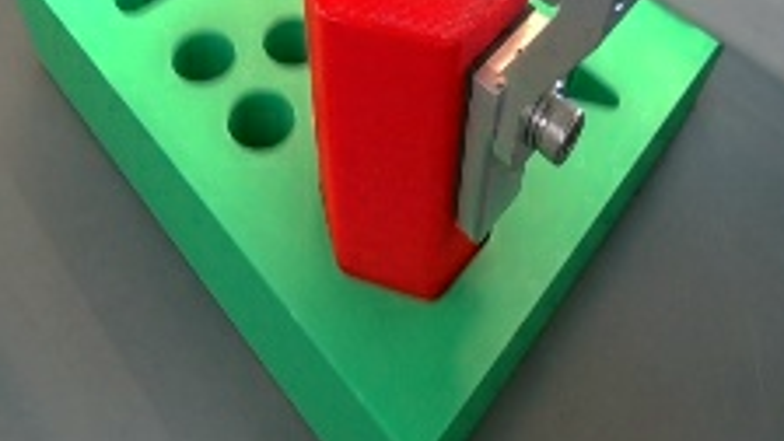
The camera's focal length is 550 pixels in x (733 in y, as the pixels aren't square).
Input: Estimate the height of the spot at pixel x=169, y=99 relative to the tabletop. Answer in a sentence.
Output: Relative to the tabletop, the height of the spot at pixel x=169, y=99 is 4.9 centimetres.
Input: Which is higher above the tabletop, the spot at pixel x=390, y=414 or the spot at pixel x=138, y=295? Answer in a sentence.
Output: Of the spot at pixel x=390, y=414 and the spot at pixel x=138, y=295, the spot at pixel x=390, y=414 is higher.
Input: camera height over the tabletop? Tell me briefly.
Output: The lens's height over the tabletop is 17.3 centimetres.
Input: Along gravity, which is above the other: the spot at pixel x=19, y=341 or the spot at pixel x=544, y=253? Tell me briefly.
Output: The one that's higher is the spot at pixel x=544, y=253.
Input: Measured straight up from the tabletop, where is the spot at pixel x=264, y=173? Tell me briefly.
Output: The spot at pixel x=264, y=173 is 4.8 centimetres above the tabletop.
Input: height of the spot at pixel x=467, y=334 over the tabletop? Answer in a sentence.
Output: Measured up from the tabletop, the spot at pixel x=467, y=334 is at 4.9 centimetres.
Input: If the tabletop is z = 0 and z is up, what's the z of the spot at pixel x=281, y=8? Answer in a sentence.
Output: Measured up from the tabletop, the spot at pixel x=281, y=8 is at 4.9 centimetres.
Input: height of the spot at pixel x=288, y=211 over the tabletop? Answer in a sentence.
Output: Relative to the tabletop, the height of the spot at pixel x=288, y=211 is 4.8 centimetres.
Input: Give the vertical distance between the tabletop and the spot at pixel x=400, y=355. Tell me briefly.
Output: The spot at pixel x=400, y=355 is 4.9 centimetres above the tabletop.
